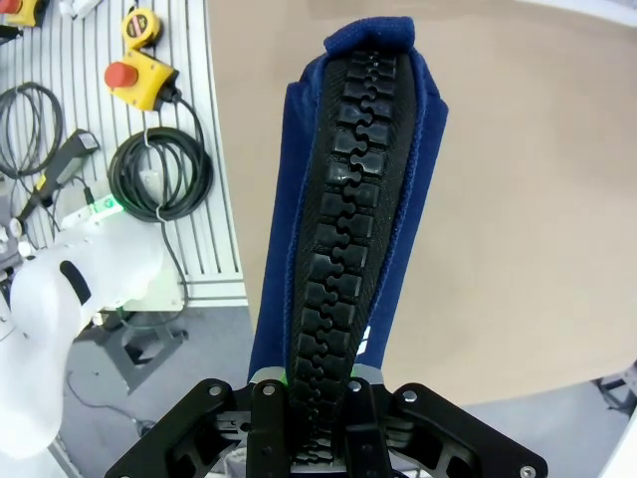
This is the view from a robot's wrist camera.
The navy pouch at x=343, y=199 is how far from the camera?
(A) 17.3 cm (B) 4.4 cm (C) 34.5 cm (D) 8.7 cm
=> D
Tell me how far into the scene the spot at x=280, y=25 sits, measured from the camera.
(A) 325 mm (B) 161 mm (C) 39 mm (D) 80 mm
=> A
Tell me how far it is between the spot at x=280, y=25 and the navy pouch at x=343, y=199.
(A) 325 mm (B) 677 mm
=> A
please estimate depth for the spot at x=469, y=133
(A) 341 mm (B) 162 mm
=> A
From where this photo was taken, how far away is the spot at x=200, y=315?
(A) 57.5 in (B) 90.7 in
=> A
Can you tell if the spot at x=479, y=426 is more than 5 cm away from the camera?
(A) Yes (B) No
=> A
